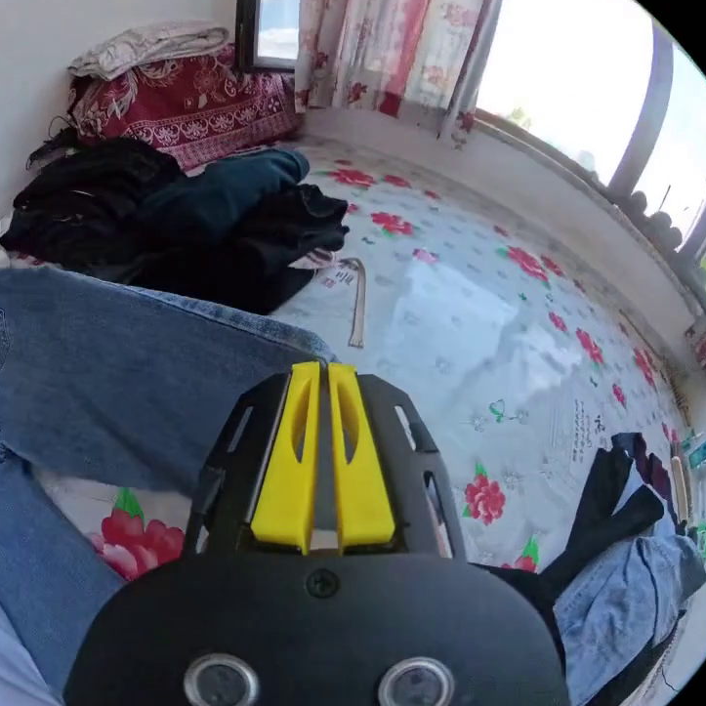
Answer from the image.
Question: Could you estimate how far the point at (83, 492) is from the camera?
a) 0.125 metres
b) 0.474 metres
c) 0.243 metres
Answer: c

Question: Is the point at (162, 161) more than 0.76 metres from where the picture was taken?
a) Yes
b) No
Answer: b

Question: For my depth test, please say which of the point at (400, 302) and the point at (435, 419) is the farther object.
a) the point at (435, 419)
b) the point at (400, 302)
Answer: b

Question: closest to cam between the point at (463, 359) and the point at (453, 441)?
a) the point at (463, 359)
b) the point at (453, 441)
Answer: b

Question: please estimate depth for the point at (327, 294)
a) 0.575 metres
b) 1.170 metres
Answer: a

